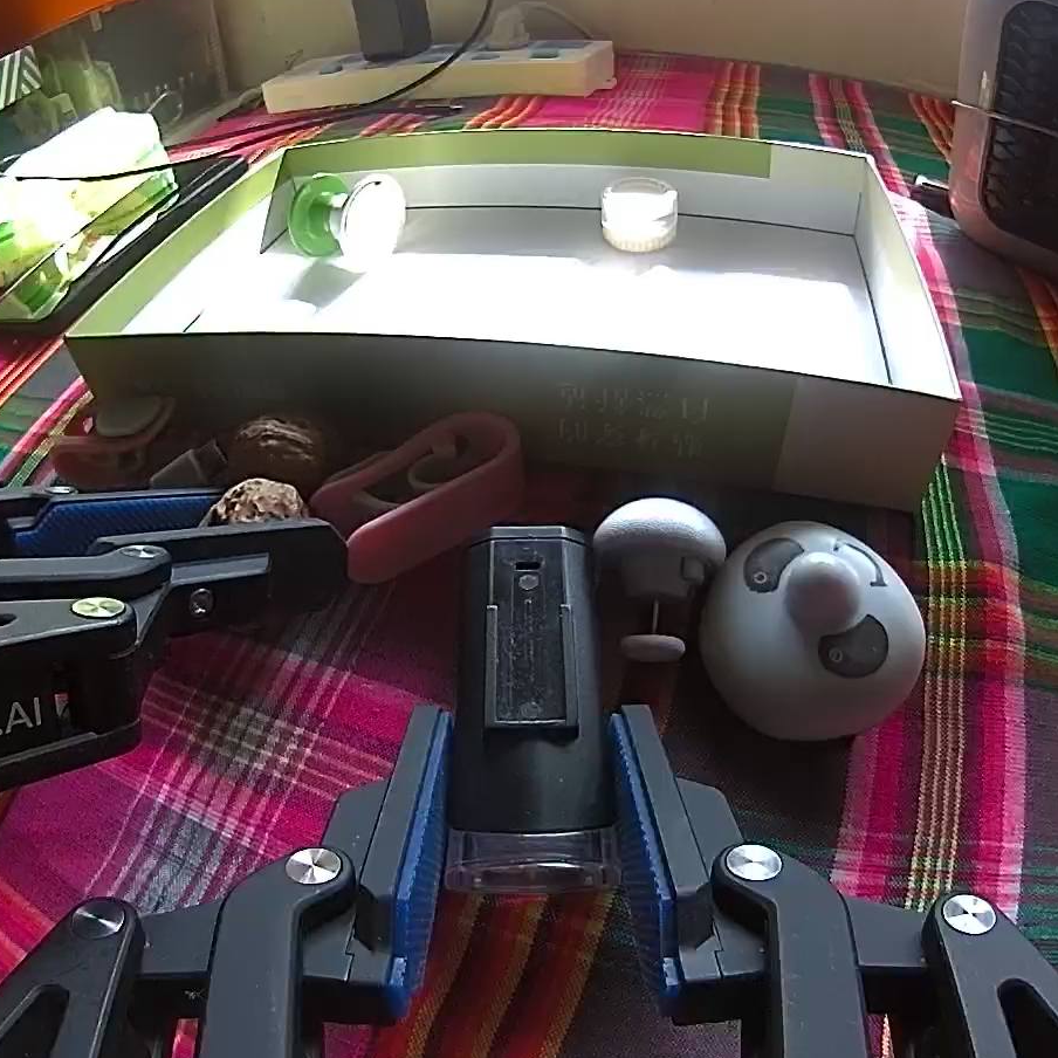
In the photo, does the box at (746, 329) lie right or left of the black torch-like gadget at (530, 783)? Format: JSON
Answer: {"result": "right"}
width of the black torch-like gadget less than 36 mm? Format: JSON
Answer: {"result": true}
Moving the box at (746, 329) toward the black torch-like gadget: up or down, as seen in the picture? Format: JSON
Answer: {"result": "down"}
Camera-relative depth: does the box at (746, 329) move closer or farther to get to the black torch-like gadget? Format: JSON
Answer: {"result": "closer"}
